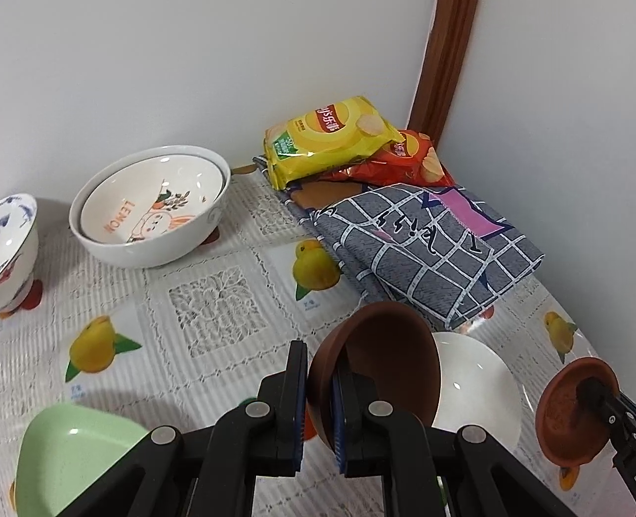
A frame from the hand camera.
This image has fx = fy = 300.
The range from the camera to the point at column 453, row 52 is 0.445 m.
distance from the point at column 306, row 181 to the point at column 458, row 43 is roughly 0.420 m
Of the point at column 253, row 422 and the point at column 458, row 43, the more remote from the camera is the point at column 458, row 43.
